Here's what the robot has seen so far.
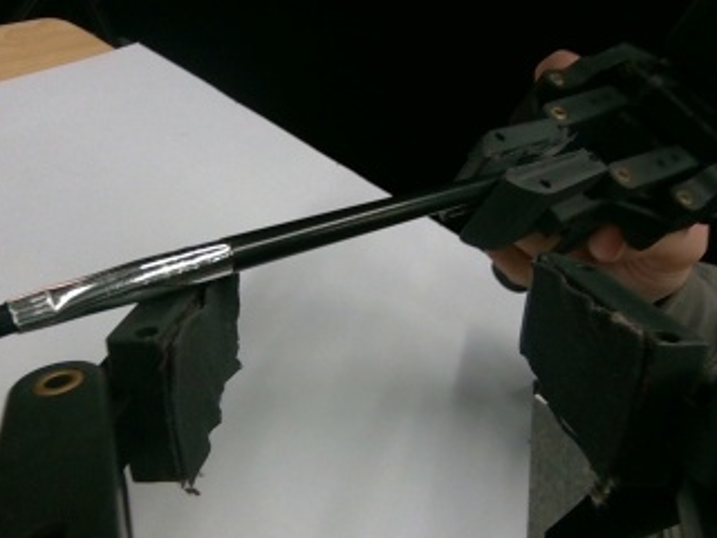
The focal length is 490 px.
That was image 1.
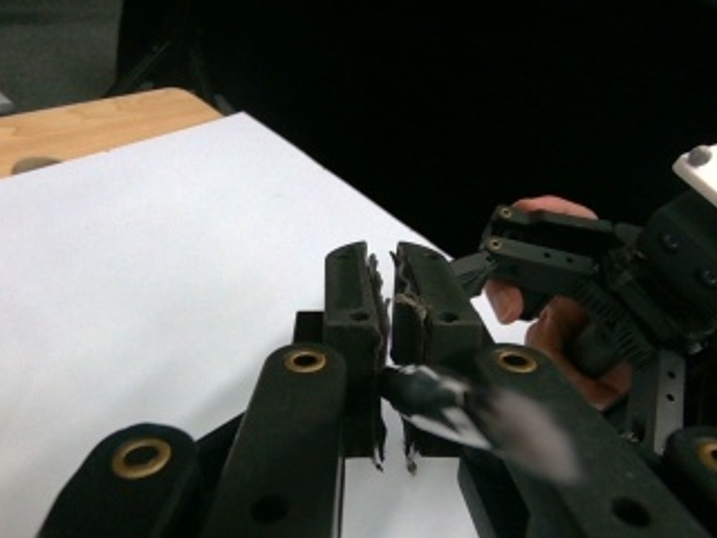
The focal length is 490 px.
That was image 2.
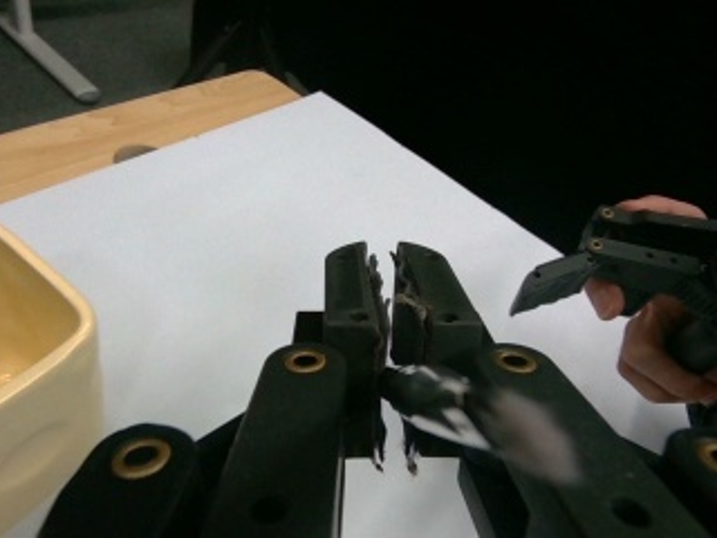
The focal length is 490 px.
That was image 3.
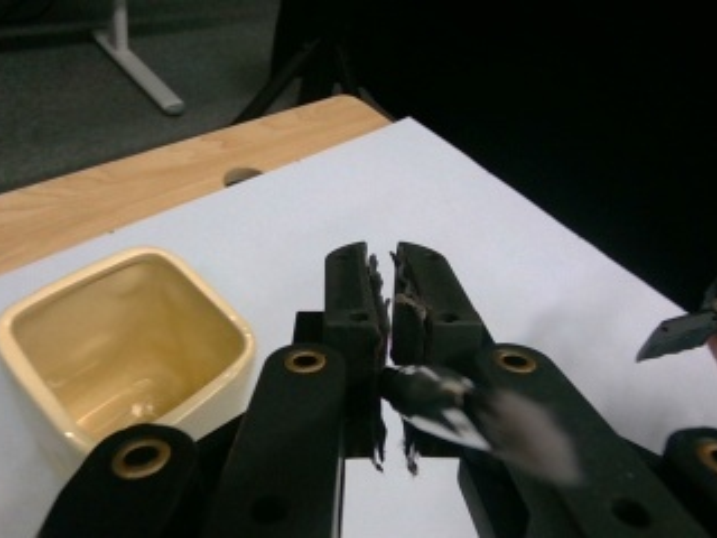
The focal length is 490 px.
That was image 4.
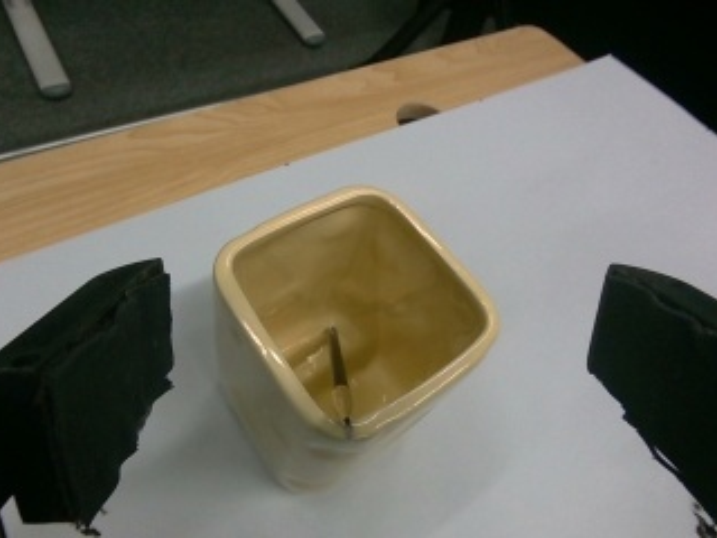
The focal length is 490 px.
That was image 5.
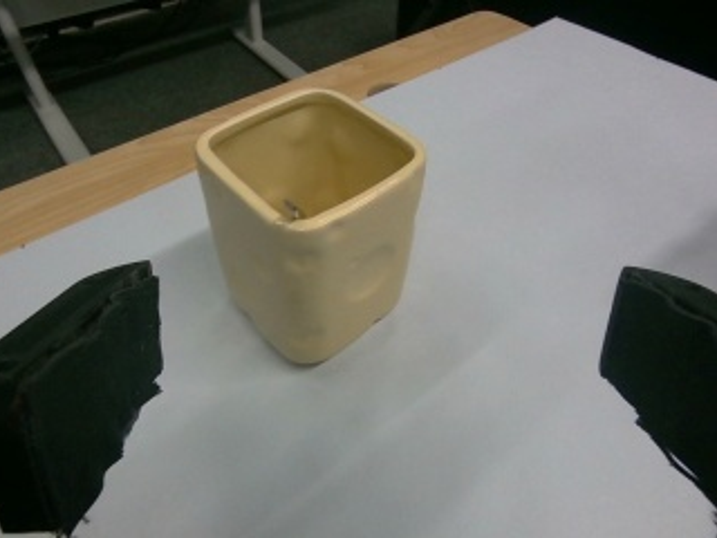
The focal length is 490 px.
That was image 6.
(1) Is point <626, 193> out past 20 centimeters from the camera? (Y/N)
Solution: Y.
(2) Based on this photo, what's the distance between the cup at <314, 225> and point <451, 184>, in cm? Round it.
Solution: 21
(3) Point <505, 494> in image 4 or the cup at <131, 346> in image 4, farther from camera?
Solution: cup at <131, 346> in image 4
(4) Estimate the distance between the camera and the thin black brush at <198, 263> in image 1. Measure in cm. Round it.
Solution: 7
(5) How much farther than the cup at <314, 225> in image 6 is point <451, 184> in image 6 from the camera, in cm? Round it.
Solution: 19
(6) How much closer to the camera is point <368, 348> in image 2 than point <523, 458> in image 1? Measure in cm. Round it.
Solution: 27
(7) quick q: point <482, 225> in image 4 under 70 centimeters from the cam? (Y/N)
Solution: Y.
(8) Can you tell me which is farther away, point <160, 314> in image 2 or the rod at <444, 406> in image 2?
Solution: point <160, 314> in image 2
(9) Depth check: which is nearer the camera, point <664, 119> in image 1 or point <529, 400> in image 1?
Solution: point <664, 119> in image 1
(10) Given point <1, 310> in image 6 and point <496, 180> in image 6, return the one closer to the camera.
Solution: point <1, 310> in image 6
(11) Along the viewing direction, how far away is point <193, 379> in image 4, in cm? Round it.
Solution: 28
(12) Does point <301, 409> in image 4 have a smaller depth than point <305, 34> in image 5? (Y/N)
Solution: Y.
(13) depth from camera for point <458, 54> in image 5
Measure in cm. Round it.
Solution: 50
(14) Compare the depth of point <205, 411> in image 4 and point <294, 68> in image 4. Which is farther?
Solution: point <294, 68> in image 4
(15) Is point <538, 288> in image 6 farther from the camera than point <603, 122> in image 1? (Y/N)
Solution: Y.
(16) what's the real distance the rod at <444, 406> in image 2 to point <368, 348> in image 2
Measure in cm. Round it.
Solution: 2
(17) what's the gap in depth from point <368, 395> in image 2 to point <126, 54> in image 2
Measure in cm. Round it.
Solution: 127
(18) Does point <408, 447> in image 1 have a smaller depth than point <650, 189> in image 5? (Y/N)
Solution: Y.
